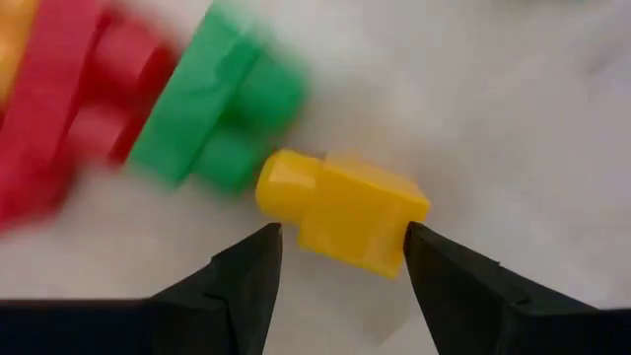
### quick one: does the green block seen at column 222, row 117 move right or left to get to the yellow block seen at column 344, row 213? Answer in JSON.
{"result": "right"}

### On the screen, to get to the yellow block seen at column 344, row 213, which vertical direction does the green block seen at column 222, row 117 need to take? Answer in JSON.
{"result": "down"}

